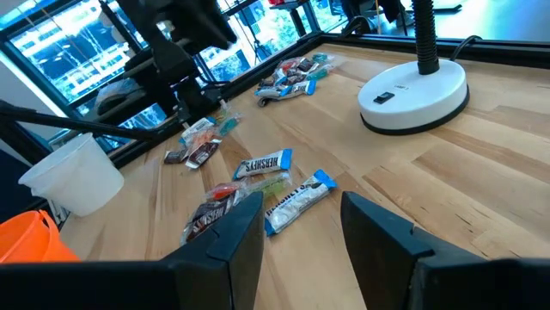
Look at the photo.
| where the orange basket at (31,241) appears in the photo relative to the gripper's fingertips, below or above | below |
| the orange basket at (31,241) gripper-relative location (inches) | left 10.2, then down 4.8, then forward 5.2 |
